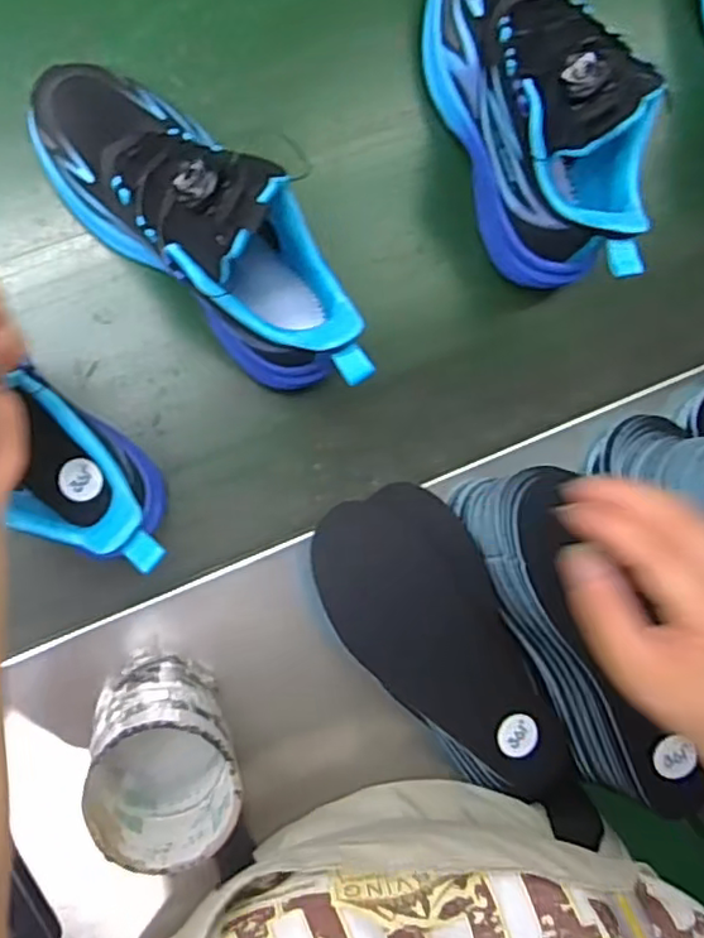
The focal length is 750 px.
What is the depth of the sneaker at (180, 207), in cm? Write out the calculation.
Edge pixels: (43, 72), (375, 370)
Actual size across the view ~ 26.0 cm
Size in the image = sqrt((375 - 43)**2 + (370 - 72)**2) = 446 px
Distance = focal length * actual size / size in the image = 750 * 26.0 / 446 = 43.7 cm
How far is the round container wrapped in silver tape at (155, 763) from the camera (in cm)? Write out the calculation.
Edge pixels: (163, 651), (163, 875)
Actual size across the view ~ 13.8 cm
Size in the image = 875 - 651 = 224 px
Distance = focal length * actual size / size in the image = 750 * 13.8 / 224 = 46.2 cm
